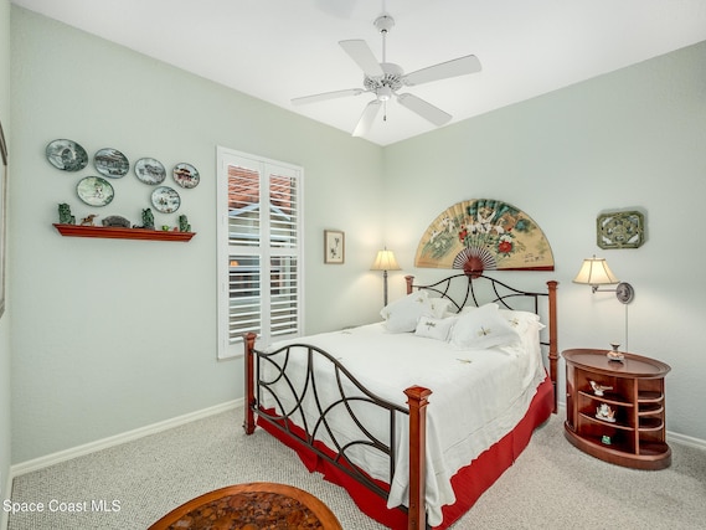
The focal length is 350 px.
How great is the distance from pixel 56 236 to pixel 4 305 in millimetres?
880

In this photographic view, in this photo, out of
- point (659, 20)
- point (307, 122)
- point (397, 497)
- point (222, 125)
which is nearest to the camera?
point (397, 497)

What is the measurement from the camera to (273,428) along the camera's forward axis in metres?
2.69

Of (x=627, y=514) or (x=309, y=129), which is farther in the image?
(x=309, y=129)

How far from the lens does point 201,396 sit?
3.18m

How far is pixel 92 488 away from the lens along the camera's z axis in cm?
217

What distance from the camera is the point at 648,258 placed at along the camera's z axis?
2.86 metres

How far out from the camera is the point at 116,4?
7.60ft

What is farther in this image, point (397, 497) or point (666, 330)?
point (666, 330)

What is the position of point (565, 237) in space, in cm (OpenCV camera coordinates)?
(199, -26, 331)

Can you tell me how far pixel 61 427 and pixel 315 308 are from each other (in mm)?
2400

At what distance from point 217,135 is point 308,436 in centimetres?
272

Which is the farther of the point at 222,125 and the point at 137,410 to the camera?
the point at 222,125

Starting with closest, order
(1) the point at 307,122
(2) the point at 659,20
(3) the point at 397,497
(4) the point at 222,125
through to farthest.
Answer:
(3) the point at 397,497 < (2) the point at 659,20 < (4) the point at 222,125 < (1) the point at 307,122

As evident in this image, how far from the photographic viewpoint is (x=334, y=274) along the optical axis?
4310mm

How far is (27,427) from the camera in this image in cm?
233

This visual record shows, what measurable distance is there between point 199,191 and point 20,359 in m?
1.74

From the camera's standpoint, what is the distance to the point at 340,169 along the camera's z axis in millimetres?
4390

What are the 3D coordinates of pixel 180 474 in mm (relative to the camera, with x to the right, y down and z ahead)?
(-1148, 1395, 2319)

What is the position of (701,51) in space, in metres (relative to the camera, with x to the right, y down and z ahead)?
(2.61, -1.60, 2.65)

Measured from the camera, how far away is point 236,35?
102 inches

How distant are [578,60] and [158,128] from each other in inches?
139

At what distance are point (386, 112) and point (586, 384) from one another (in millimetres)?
3176
